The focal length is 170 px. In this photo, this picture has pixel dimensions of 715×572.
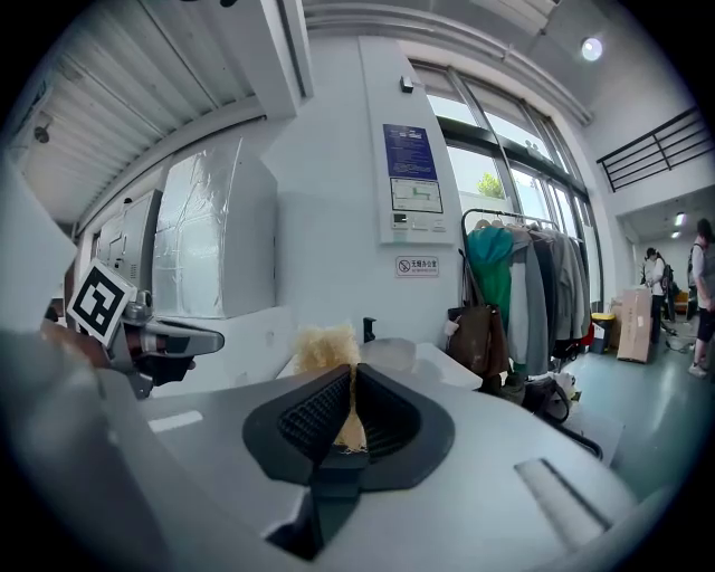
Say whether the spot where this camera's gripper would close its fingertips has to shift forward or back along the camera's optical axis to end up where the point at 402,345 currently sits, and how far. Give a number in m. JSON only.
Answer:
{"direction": "forward", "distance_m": 0.565}

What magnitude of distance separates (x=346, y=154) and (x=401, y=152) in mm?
338

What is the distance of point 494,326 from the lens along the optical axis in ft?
1.75

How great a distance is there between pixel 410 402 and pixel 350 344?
0.211 feet

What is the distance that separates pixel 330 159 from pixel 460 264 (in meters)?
0.99

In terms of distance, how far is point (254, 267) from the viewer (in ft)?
2.02

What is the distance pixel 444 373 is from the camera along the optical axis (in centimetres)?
54.3

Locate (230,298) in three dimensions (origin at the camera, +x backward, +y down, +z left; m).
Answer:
(-0.465, 0.048, 0.401)

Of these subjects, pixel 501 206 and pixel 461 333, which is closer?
pixel 461 333

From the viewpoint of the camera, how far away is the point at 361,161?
2.924ft

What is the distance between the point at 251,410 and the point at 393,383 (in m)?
0.07

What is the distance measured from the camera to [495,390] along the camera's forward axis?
1.848 feet

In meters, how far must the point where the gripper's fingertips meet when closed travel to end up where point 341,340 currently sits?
0.02

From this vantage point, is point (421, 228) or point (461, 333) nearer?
point (461, 333)

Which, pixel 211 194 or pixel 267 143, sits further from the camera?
pixel 267 143

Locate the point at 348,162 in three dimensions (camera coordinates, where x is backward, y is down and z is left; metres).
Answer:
(-0.888, -0.731, 0.050)

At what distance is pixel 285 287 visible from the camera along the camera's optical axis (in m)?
0.84

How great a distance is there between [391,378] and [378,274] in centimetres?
80.7

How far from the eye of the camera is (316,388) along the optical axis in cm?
7.5

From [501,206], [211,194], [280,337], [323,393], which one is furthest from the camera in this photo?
[501,206]

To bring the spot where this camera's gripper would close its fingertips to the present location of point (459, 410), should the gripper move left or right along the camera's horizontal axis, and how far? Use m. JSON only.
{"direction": "right", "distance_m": 0.048}

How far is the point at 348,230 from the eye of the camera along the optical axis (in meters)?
0.88

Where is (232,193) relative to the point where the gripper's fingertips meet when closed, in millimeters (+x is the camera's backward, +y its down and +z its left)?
(-349, -357, 410)

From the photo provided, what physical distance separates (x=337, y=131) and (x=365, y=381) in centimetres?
134.3

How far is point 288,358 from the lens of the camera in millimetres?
761

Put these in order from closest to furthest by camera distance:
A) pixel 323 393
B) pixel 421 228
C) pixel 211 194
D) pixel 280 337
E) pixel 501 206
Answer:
1. pixel 323 393
2. pixel 211 194
3. pixel 280 337
4. pixel 421 228
5. pixel 501 206

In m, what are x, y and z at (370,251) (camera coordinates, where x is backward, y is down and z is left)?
(-0.882, -0.169, -0.074)
